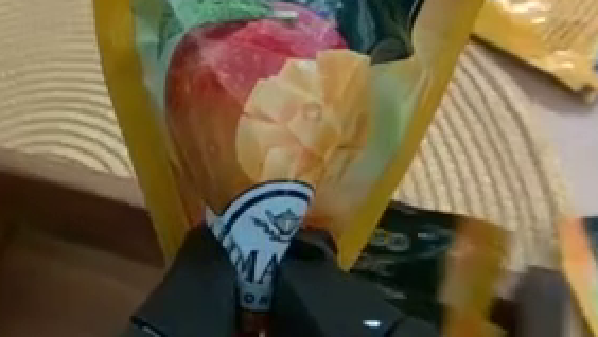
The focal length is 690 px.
From the look of it, pixel column 338, row 187 is 12.0 centimeters from the camera.
Between pixel column 526, row 200 and pixel column 147, row 327, the greater distance from the camera belongs to pixel column 526, row 200.
The picture puts pixel column 60, row 268 at a depth of 21.8 centimeters.
